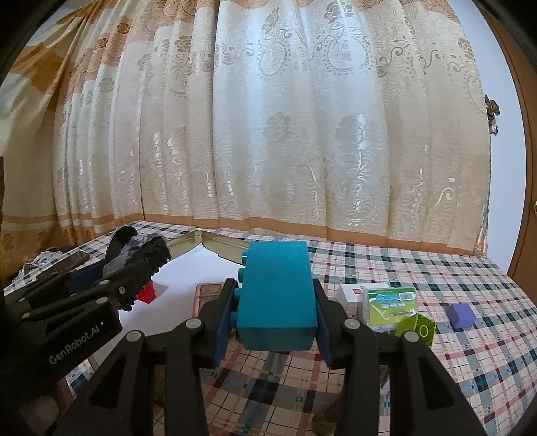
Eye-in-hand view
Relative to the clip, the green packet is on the right in the image.
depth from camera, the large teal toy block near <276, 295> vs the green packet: closer
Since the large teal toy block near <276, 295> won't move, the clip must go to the right in the image to meet it.
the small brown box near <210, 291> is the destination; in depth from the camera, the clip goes farther
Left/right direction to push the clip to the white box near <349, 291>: right.
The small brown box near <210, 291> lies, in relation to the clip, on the right side of it in the image.
